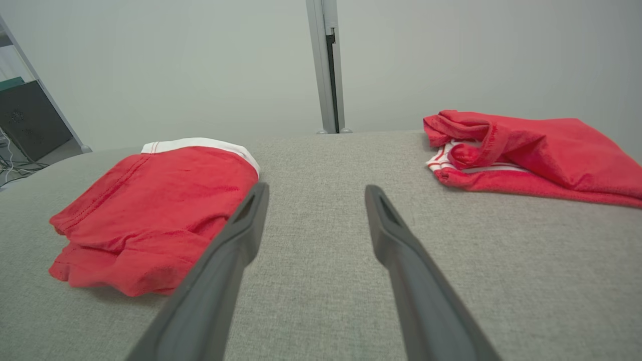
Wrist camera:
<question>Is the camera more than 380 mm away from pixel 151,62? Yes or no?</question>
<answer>Yes.</answer>
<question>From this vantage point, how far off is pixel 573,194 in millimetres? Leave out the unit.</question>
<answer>218</answer>
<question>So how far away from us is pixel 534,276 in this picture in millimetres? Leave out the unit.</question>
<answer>167</answer>
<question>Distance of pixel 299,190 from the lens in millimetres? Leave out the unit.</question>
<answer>277</answer>
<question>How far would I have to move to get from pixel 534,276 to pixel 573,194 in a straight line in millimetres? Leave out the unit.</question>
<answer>111</answer>
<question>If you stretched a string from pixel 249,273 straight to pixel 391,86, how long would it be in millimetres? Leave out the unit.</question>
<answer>571</answer>
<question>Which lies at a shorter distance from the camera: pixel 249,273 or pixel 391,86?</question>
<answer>pixel 249,273</answer>
